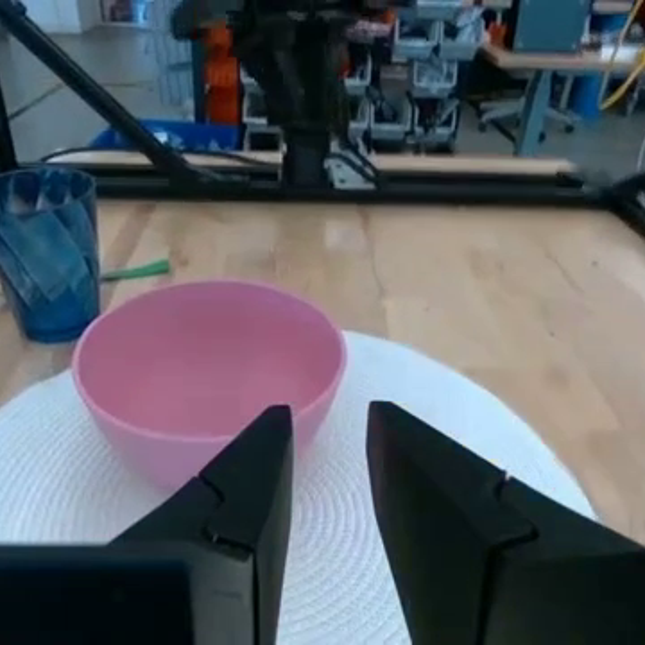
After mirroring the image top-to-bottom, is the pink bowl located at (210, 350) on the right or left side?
left

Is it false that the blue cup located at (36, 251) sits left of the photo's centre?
no

